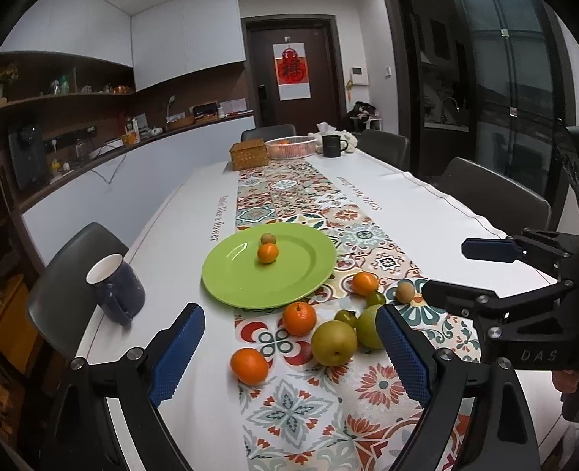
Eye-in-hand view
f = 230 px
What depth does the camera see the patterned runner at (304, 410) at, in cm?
18.5
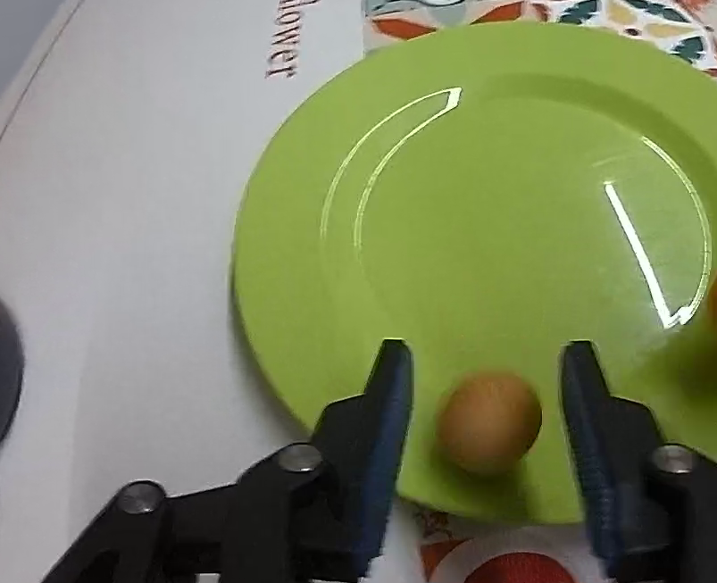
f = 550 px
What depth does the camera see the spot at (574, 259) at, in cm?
18.8
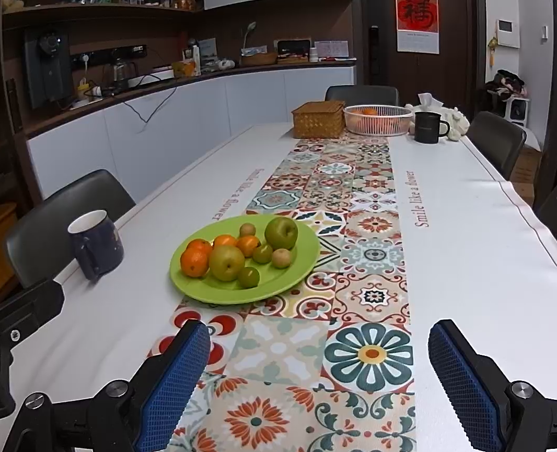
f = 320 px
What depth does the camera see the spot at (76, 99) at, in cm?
132.8
